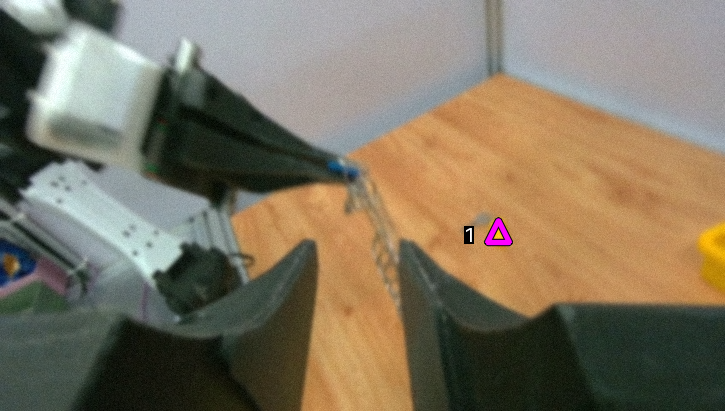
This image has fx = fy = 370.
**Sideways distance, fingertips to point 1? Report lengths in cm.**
Right by 21.1 cm.

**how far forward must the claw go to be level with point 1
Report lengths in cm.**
~23.3 cm.

